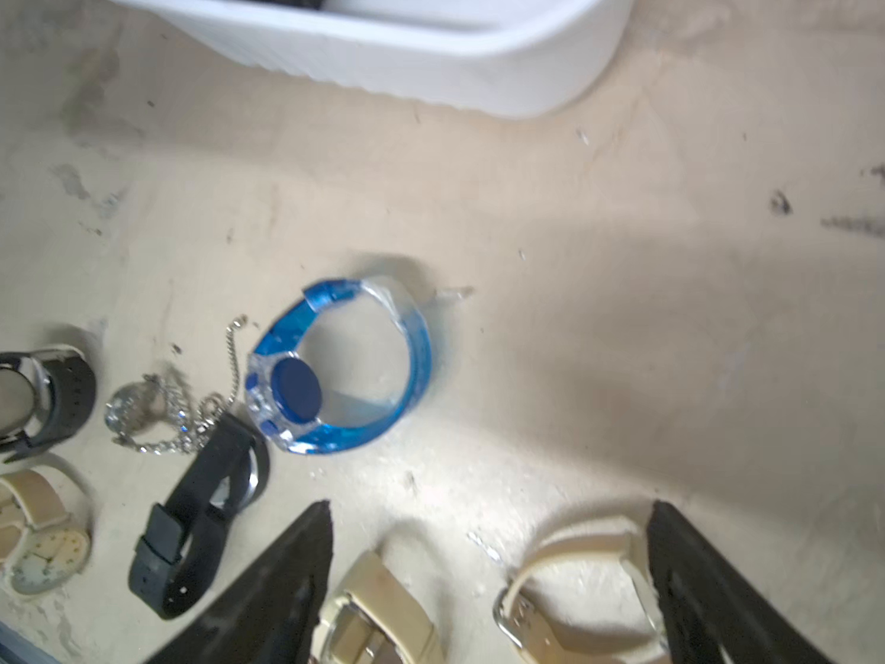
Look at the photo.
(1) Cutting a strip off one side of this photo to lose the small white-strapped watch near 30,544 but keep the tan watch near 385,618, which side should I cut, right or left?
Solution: left
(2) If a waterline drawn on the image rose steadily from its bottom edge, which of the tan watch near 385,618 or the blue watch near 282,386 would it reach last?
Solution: the blue watch
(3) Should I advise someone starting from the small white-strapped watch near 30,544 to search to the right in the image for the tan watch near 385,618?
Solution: yes
